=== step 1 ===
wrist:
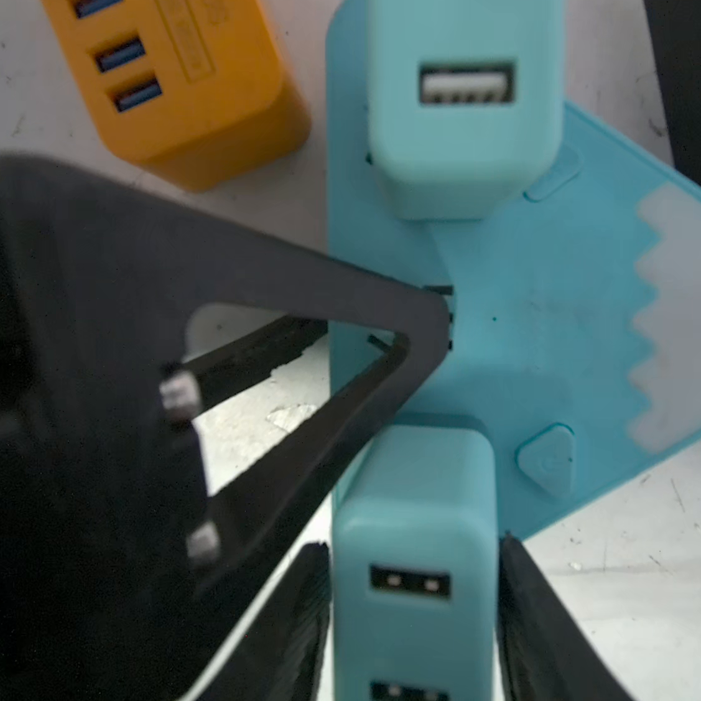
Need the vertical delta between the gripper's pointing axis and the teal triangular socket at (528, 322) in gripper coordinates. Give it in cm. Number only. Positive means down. -4.3
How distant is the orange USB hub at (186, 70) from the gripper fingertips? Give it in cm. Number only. 12.0
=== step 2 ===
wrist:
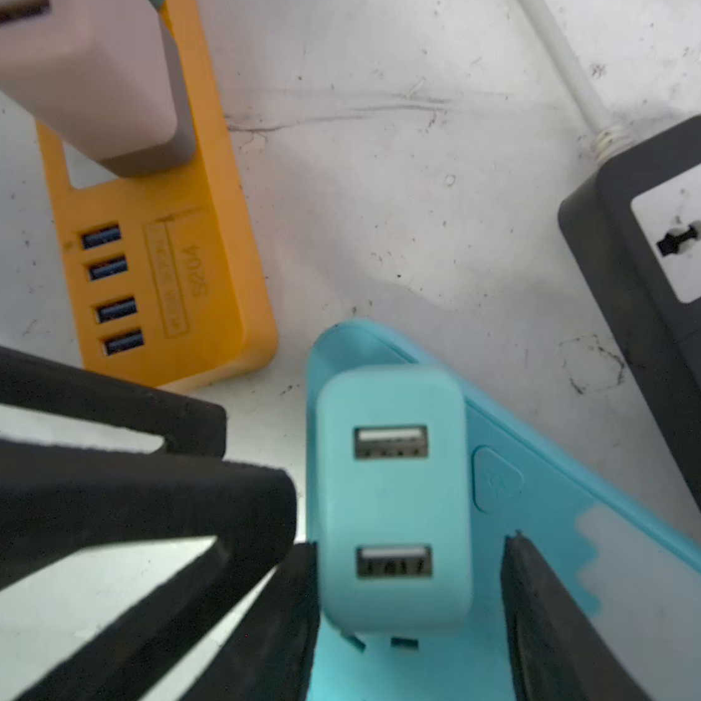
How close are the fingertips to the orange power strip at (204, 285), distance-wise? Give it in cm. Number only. 9.0
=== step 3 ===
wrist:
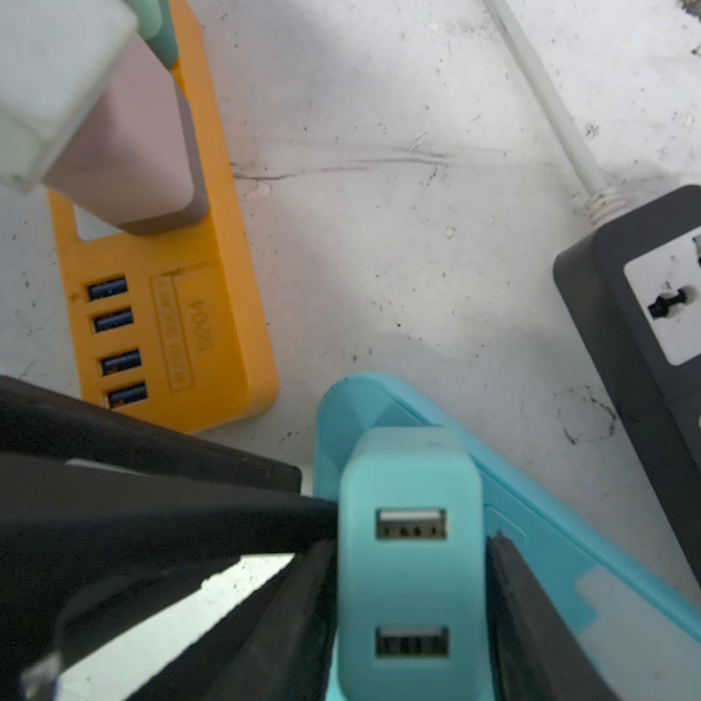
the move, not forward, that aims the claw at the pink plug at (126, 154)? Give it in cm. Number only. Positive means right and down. (-6.2, -7.6)
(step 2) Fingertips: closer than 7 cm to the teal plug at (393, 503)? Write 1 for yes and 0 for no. 1
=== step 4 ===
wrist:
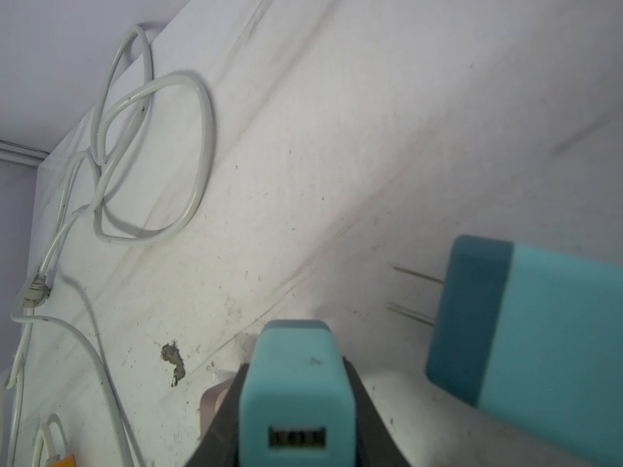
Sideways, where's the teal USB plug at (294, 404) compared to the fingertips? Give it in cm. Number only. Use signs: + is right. +0.1
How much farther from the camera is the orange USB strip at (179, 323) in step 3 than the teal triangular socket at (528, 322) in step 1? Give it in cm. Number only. 2.8
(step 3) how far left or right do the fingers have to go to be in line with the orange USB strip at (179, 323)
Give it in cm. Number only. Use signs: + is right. -6.7
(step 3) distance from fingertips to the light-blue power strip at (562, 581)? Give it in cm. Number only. 4.8
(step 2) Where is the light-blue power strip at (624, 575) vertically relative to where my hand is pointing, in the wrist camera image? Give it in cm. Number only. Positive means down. +1.3
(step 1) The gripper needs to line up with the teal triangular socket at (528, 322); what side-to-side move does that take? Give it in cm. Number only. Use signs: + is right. +3.0
